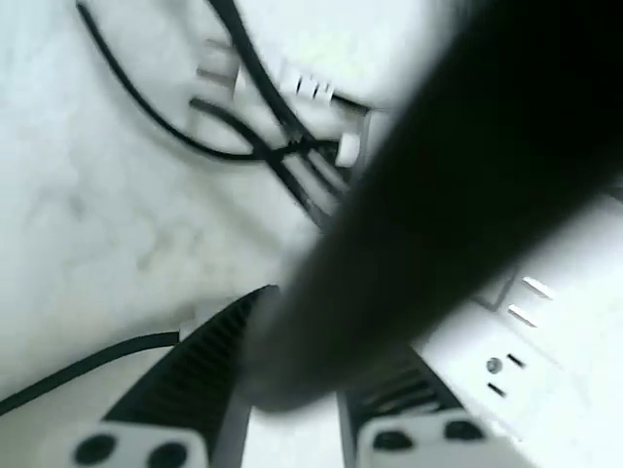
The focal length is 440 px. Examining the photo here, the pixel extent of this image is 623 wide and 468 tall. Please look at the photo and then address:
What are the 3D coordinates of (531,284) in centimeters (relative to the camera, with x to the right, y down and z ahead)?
(8.5, 2.0, 17.6)

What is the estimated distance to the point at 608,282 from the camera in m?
0.178

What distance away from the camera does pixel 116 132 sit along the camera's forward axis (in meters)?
0.171

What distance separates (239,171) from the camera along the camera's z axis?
17.3cm

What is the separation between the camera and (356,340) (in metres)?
0.107

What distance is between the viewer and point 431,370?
95mm

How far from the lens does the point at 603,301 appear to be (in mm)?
177

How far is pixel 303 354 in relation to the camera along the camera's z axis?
0.360ft

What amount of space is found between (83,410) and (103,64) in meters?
0.133

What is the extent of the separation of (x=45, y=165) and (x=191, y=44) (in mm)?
73

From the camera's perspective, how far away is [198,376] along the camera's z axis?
93mm

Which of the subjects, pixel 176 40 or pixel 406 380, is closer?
pixel 406 380

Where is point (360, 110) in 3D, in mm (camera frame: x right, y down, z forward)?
(16, -49, 175)

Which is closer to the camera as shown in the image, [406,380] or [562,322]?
[406,380]

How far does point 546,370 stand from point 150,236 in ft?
0.534

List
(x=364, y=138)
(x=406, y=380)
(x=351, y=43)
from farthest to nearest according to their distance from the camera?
(x=351, y=43) > (x=364, y=138) > (x=406, y=380)

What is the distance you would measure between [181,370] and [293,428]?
0.089 meters

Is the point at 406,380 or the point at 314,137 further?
the point at 314,137

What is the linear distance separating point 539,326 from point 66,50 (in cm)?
21.6

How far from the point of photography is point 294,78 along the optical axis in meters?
0.170

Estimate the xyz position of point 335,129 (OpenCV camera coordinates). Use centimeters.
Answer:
(0.6, -4.2, 17.6)

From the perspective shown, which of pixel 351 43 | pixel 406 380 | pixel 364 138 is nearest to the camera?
pixel 406 380

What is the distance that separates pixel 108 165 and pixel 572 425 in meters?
0.208
